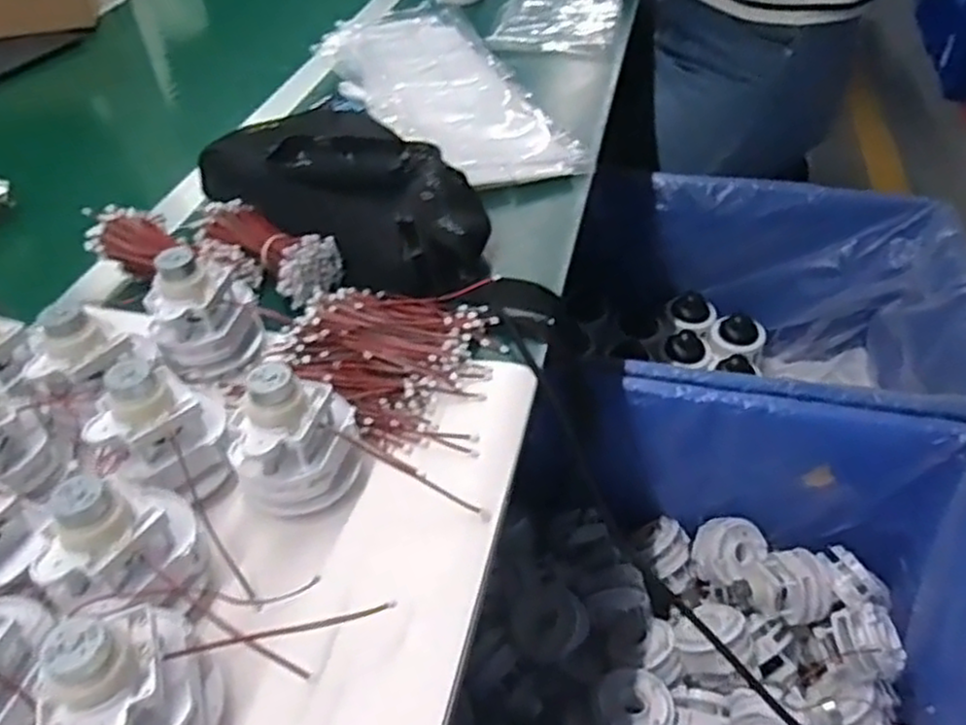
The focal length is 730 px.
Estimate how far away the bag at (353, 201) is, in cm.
60.1
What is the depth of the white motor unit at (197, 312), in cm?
49.4
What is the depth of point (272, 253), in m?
0.556
